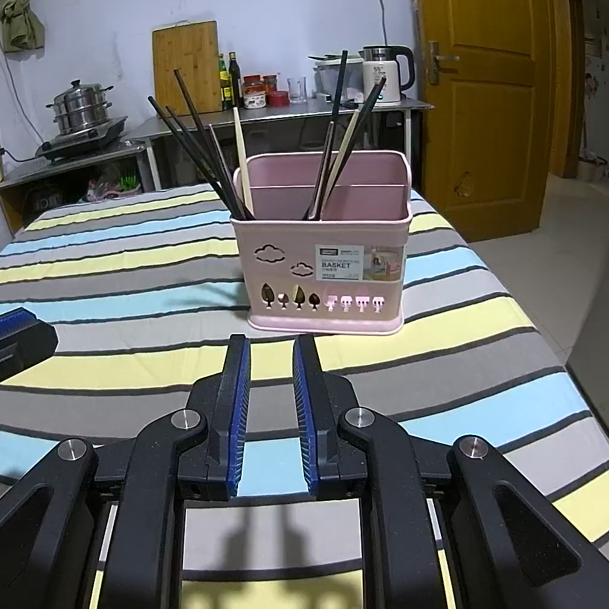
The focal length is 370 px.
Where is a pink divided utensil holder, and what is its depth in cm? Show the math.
Location: (332, 274)
Opposite edges: (237, 242), (406, 242)
Span in pixels = 406 − 237 = 169 px
Actual span ≈ 13.6 cm
Distance from the camera = focal length × actual span / span in pixels = 370 × 13.6 / 169 = 29.8 cm
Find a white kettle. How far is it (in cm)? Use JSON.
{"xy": [383, 56], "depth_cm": 120.1}
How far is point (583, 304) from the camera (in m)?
1.20
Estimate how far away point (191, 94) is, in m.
1.55
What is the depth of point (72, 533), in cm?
4.5
